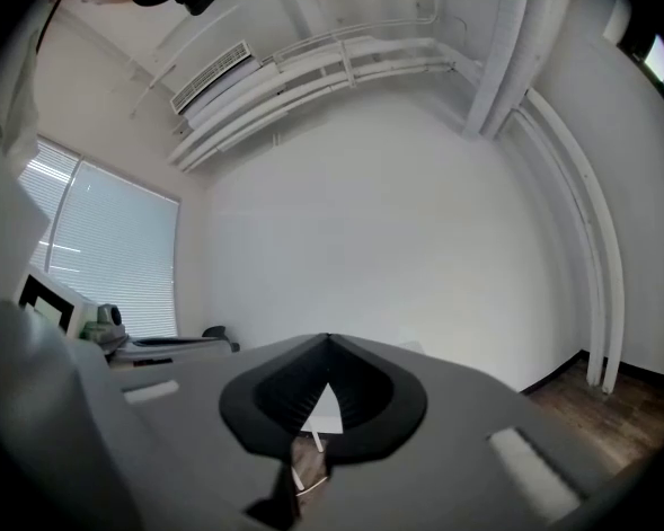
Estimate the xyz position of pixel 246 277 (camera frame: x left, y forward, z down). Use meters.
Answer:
(0.696, 1.299, 0.108)

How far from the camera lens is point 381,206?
1.07 metres

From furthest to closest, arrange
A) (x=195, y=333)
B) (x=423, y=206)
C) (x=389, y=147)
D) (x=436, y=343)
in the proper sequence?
(x=195, y=333), (x=389, y=147), (x=423, y=206), (x=436, y=343)

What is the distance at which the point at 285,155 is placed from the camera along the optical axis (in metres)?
1.37

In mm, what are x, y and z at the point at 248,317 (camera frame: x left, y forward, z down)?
(657, 1248, 419)

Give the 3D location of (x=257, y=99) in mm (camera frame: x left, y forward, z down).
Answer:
(666, 1042, -1469)

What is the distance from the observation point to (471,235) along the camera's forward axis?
2.939ft

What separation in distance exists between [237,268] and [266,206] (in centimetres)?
58.7

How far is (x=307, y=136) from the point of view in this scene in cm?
133.2

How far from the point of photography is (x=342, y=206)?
1.15m

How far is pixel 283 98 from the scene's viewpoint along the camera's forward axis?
103.3cm

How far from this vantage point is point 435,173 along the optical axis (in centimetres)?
99.5

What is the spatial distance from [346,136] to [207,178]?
69.57 inches

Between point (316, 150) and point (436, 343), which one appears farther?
point (316, 150)

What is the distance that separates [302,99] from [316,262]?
1416 mm

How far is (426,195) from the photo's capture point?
1.00 meters

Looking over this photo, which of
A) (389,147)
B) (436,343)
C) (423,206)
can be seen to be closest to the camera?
(436,343)

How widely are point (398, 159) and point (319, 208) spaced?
699 mm

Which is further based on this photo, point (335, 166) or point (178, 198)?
point (178, 198)

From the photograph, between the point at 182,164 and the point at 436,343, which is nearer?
the point at 436,343

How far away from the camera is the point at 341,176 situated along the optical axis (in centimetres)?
118.2

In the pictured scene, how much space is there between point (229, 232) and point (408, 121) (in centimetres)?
189.3

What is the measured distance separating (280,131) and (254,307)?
176.1 centimetres
